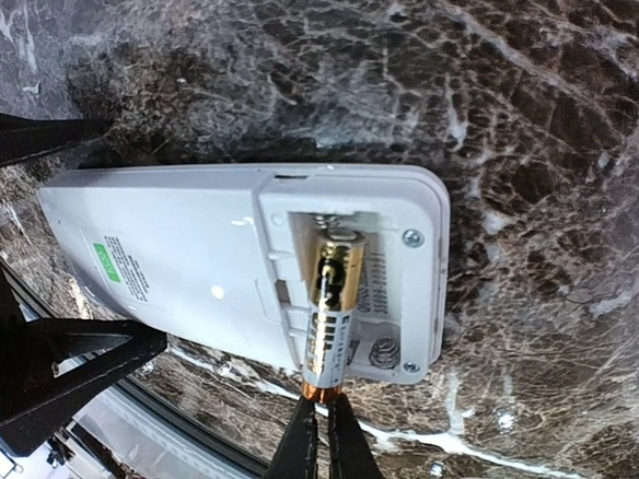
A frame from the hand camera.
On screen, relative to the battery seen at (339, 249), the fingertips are lower.
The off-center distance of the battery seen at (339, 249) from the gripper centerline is 3 mm right.
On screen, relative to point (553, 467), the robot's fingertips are higher.
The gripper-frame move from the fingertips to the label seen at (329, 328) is 2 mm right, 31 mm up and 1 mm back.
